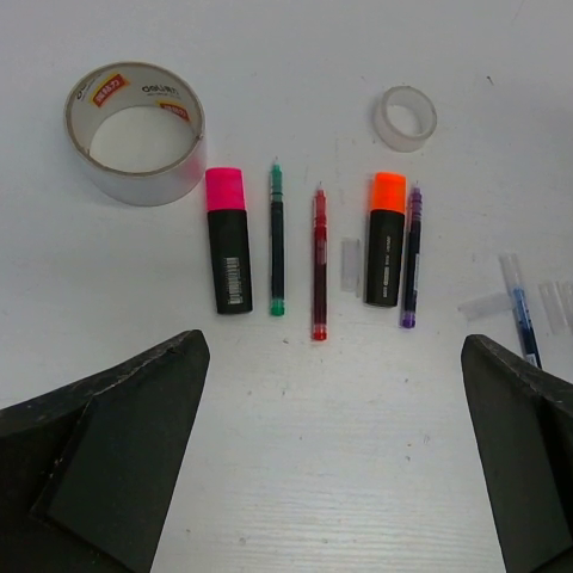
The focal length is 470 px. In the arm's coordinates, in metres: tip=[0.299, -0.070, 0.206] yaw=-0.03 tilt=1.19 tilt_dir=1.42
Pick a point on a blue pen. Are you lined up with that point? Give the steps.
Blue pen: pixel (510, 267)
Spot straight below the gripper: (265, 388)
Gap right in the picture ≈ 0.198 m
Gap up in the picture ≈ 0.104 m
Picture right, in the arm's axes = (cos(yaw), sin(yaw)) = (cos(-0.03), sin(-0.03)) = (1.000, -0.030)
Picture up, in the arm's axes = (-sin(yaw), cos(yaw)) = (0.030, 1.000)
Move = gap right × picture right + gap up × picture up = 0.198 × (1.000, -0.030) + 0.104 × (0.030, 1.000) = (0.201, 0.098) m
Target = tip + move = (0.299, -0.070) + (0.201, 0.098) = (0.500, 0.028) m
Distance to move = √(0.201² + 0.098²) = 0.224 m
Lined up (within 0.02 m)? 0.224 ≥ 0.02, so no
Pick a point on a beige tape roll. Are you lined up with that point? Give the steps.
Beige tape roll: pixel (112, 88)
Spot straight below the gripper: (265, 388)
Gap right in the picture ≈ -0.118 m
Gap up in the picture ≈ 0.195 m
Picture right, in the arm's axes = (cos(yaw), sin(yaw)) = (cos(-0.03), sin(-0.03)) = (1.000, -0.030)
Picture up, in the arm's axes = (-sin(yaw), cos(yaw)) = (0.030, 1.000)
Move = gap right × picture right + gap up × picture up = -0.118 × (1.000, -0.030) + 0.195 × (0.030, 1.000) = (-0.112, 0.199) m
Target = tip + move = (0.299, -0.070) + (-0.112, 0.199) = (0.187, 0.129) m
Distance to move = √((-0.112)² + 0.199²) = 0.228 m
Lined up (within 0.02 m)? 0.228 ≥ 0.02, so no
